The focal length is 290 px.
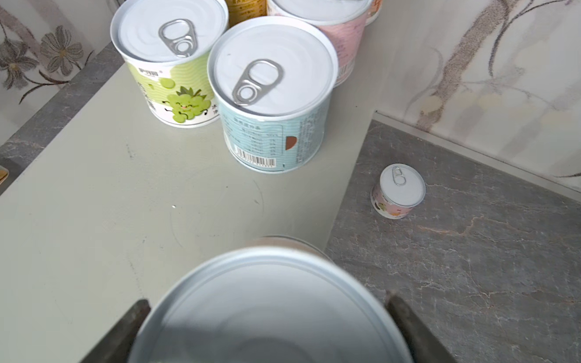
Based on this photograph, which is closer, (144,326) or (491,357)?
(144,326)

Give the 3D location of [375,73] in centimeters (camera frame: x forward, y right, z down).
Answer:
(24.5, 6.9, -8.5)

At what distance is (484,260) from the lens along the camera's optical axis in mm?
550

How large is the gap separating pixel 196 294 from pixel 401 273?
51.0cm

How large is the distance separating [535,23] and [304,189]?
18.52 inches

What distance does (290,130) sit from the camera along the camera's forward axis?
0.16 m

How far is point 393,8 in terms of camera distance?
27.7 cm

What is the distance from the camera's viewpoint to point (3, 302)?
165mm

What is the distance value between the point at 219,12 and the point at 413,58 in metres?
0.48

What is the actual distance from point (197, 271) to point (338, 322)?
39 millimetres

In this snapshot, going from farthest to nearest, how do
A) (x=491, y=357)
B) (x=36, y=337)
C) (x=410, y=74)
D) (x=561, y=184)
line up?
(x=561, y=184) → (x=410, y=74) → (x=491, y=357) → (x=36, y=337)

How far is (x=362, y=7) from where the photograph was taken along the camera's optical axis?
0.19 meters

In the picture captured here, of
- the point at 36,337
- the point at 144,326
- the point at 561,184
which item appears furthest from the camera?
the point at 561,184

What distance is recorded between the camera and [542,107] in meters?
0.54

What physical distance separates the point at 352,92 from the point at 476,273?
0.45 meters

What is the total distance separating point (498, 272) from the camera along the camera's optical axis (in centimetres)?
54.3

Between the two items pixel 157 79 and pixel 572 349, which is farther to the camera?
pixel 572 349

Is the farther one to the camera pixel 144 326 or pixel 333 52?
pixel 333 52

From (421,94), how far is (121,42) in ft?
1.90

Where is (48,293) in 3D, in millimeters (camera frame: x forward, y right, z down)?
(169, -141, 60)

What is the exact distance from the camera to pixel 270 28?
0.18 metres

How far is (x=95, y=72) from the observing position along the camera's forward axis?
2.223ft

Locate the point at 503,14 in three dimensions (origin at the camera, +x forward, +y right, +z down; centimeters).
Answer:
(44.4, 31.4, -23.4)
